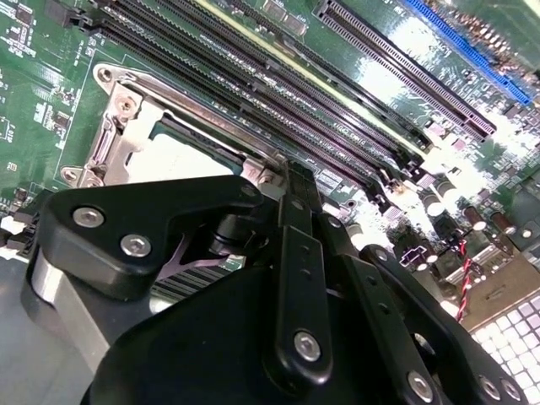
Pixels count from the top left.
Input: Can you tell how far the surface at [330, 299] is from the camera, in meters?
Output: 0.089 m
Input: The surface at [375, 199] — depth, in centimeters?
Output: 15.3 cm
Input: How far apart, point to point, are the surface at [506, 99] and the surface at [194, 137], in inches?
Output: 5.3 in
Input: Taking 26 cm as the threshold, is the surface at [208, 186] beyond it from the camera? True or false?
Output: false
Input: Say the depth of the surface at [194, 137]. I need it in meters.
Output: 0.146 m
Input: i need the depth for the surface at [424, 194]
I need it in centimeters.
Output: 16.6 cm
